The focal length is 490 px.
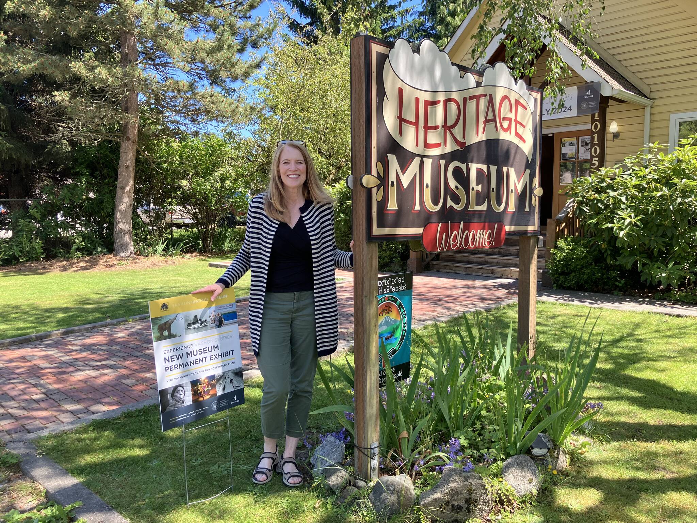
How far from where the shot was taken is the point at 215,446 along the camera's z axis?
335cm

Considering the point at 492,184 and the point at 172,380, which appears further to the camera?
the point at 492,184

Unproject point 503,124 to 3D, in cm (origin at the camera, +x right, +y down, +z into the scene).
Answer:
(104, -92, 330)

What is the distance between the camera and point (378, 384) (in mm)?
2662

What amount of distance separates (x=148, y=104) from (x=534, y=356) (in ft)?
47.4

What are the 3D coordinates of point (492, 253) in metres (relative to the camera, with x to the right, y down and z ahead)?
(3.26, -0.19, 11.10)

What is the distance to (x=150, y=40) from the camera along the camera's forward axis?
12.8m

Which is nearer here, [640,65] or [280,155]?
[280,155]

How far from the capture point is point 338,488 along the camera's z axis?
269 cm

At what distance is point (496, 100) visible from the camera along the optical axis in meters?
3.21

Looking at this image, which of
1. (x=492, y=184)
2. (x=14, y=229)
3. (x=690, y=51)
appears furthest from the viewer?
(x=14, y=229)

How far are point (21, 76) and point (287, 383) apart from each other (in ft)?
44.7

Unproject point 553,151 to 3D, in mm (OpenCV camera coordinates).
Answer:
(5509, -2967, 13203)

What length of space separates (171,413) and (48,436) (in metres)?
1.52

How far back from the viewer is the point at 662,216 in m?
7.37

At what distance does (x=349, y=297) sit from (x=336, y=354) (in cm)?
342

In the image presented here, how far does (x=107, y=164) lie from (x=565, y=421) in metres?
16.2

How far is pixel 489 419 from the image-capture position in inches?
119

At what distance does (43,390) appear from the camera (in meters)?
4.43

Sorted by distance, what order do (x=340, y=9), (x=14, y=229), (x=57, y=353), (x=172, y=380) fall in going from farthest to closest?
(x=340, y=9), (x=14, y=229), (x=57, y=353), (x=172, y=380)

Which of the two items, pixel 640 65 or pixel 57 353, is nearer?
pixel 57 353

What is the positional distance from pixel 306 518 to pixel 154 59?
1448 cm

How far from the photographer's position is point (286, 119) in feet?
60.8
